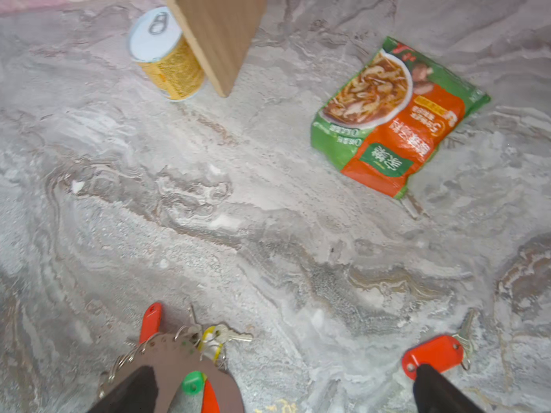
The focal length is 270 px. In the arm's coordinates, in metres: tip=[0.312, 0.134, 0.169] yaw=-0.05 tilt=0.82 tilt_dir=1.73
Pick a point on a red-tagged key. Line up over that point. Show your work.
Red-tagged key: pixel (440, 353)
Where the gripper would land: (317, 347)
Error right in the image ≈ 0.100 m
Error up in the image ≈ -0.004 m
Image right, in the arm's axes = (cos(yaw), sin(yaw)) = (cos(-0.05), sin(-0.05)) = (0.999, -0.050)
Image up, in the arm's axes = (-sin(yaw), cos(yaw)) = (0.050, 0.999)
Move = error right * image right + error up * image up = 0.100 * (0.999, -0.050) + (-0.004) * (0.050, 0.999) = (0.100, -0.009) m
Goal = tip + move = (0.312, 0.134) + (0.100, -0.009) = (0.412, 0.125) m
Distance to move = sqrt(0.100^2 + (-0.009)^2) = 0.100 m
Already lined up (within 0.02 m)? 0.100 >= 0.02, so no
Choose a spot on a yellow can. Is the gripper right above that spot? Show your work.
Yellow can: pixel (160, 51)
Where the gripper would land: (317, 347)
Error right in the image ≈ -0.153 m
Error up in the image ≈ 0.290 m
Image right, in the arm's axes = (cos(yaw), sin(yaw)) = (cos(-0.05), sin(-0.05)) = (0.999, -0.050)
Image up, in the arm's axes = (-sin(yaw), cos(yaw)) = (0.050, 0.999)
Move = error right * image right + error up * image up = -0.153 * (0.999, -0.050) + 0.290 * (0.050, 0.999) = (-0.138, 0.297) m
Goal = tip + move = (0.312, 0.134) + (-0.138, 0.297) = (0.174, 0.431) m
Distance to move = sqrt((-0.138)^2 + 0.297^2) = 0.327 m
Lined up (within 0.02 m)? 0.327 >= 0.02, so no
